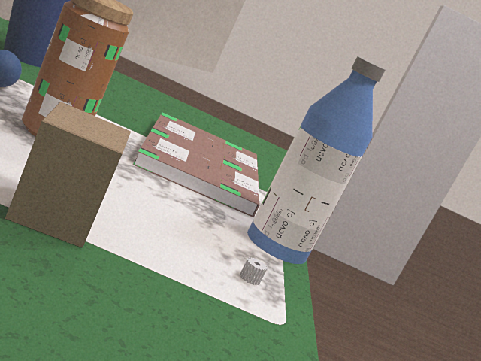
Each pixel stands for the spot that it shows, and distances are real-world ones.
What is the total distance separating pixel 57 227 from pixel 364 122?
11.85 inches

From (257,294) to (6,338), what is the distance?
24.2cm

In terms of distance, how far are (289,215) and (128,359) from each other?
0.280 m

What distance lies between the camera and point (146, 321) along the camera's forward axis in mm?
446

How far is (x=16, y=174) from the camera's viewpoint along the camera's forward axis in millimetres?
567

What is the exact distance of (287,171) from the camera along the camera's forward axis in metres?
0.645

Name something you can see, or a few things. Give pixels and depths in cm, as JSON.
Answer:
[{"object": "gear", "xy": [253, 271], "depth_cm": 57.0}, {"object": "book", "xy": [201, 163], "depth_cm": 77.6}]

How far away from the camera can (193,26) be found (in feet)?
19.255

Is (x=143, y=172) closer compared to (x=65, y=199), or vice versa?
(x=65, y=199)

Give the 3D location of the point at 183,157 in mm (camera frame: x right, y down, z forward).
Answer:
(-67, -27, 765)

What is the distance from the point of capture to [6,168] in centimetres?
56.9

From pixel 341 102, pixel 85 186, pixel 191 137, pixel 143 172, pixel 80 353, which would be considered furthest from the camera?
pixel 191 137

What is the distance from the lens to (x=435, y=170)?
2.882m

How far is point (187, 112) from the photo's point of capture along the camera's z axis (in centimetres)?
106.1

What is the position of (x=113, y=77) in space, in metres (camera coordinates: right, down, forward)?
(-0.204, -0.165, 1.052)

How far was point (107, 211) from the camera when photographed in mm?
579

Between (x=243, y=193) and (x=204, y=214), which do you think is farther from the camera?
(x=243, y=193)

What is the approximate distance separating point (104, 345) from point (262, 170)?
0.563 m
